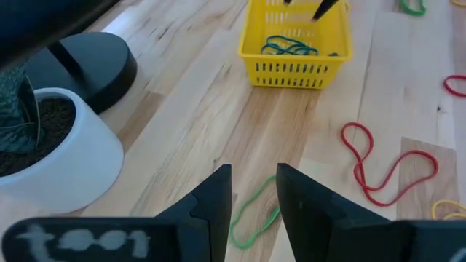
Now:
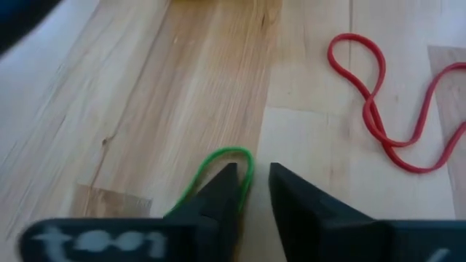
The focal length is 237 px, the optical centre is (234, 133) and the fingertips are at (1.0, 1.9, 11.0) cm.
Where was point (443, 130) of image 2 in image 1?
[399, 186]
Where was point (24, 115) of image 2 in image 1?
[172, 140]
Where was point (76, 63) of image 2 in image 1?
[200, 115]
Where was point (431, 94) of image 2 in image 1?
[397, 164]
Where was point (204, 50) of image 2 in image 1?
[271, 118]
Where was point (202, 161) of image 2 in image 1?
[264, 179]
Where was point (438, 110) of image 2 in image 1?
[399, 174]
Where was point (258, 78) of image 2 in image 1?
[299, 140]
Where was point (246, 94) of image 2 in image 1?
[292, 148]
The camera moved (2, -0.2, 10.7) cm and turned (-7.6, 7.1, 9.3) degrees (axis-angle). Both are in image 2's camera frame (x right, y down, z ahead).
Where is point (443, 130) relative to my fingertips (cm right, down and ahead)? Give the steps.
Same point in image 1: (399, 186)
Lens distortion: small
Corrected for the turn = (399, 186) rotated by (7.6, -7.1, -9.3) degrees = (360, 129)
Shift in x = 360 − 443 = -83 px
Pixels from centre = 360 − 234 = 126 px
Depth = (focal length × move right − pixels from centre × move ahead) ÷ shift = (237 × 2 − 126 × 10.7) ÷ (-83) = (474 − 1348.2) ÷ (-83) = -874.2 ÷ (-83) = 10.5 cm
Right of the camera ≈ 9.4 cm
Down from the camera ≈ -0.1 cm
Offset = (right, down, depth) − fingertips = (9.4, -0.1, 10.5) − (1.0, 1.9, 11.0) = (8.4, -2.0, -0.5) cm
Is that point where the fingertips would close? no
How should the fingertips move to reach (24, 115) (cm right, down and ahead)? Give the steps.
Same point in image 1: (172, 140)
Lens distortion: small
Corrected for the turn = (172, 140) rotated by (7.6, -7.1, -9.3) degrees = (139, 121)
Shift in x = 139 − 24 = 115 px
Pixels from centre = 139 − 234 = -95 px
Depth = (focal length × move right − pixels from centre × move ahead) ÷ shift = (237 × 2 − (-95) × 10.7) ÷ 115 = (474 − (-1016.5)) ÷ 115 = 1490.5 ÷ 115 = 13.0 cm
Right of the camera ≈ -11.7 cm
Down from the camera ≈ -1.0 cm
Offset = (right, down, depth) − fingertips = (-11.7, -1.0, 13.0) − (1.0, 1.9, 11.0) = (-12.7, -2.9, 2.0) cm
Is that point where the fingertips would close? no
